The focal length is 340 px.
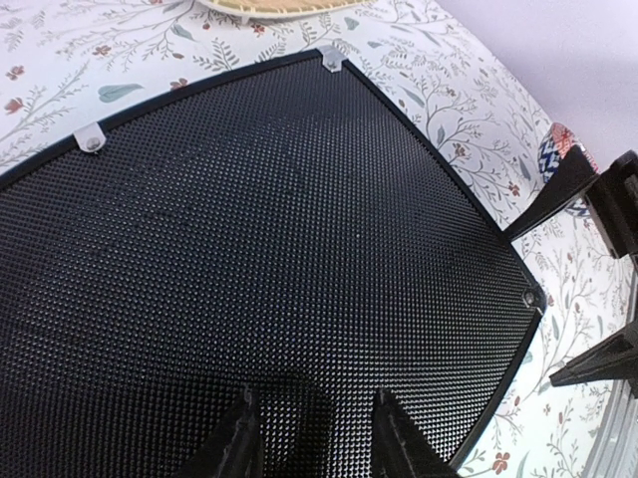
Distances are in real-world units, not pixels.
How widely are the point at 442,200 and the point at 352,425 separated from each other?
11.3 cm

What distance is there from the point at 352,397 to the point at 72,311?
10.0 centimetres

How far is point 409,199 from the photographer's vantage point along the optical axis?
15.5cm

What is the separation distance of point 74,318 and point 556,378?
0.240 m

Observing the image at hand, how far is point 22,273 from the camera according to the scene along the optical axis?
0.087 meters

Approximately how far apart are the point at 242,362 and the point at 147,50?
9.53 inches

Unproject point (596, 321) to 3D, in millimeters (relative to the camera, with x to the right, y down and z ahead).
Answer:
(312, 97, 281)

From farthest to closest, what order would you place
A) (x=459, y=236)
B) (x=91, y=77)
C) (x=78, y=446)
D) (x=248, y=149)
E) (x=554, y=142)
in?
1. (x=554, y=142)
2. (x=91, y=77)
3. (x=459, y=236)
4. (x=248, y=149)
5. (x=78, y=446)

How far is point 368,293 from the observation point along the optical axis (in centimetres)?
12.8

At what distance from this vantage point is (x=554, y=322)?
0.822 feet

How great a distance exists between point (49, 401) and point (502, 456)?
0.264m

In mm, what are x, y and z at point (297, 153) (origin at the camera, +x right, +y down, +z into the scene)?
(-8, -35, 143)

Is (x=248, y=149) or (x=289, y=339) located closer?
(x=289, y=339)

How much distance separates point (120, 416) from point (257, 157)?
109mm

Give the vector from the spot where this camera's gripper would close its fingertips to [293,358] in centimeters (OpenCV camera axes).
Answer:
(-0.8, -1.1, 1.5)

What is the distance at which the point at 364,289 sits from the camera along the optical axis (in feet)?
0.420

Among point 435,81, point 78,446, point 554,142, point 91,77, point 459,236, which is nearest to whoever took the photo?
point 78,446

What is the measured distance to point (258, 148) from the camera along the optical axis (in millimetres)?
138

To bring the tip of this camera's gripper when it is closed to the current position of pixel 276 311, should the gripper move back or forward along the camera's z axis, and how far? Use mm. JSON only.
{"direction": "forward", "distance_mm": 20}

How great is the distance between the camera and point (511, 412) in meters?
0.198

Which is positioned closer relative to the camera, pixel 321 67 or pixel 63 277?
pixel 63 277

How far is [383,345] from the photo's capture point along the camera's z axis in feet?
0.395

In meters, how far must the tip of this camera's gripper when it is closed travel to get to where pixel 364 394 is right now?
0.024

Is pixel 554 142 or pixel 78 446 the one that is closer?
pixel 78 446

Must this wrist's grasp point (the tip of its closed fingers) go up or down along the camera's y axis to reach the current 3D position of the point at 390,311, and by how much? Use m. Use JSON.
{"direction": "up", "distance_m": 0.022}

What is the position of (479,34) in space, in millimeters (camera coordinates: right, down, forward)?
(288, -352, 479)

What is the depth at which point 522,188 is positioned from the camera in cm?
31.1
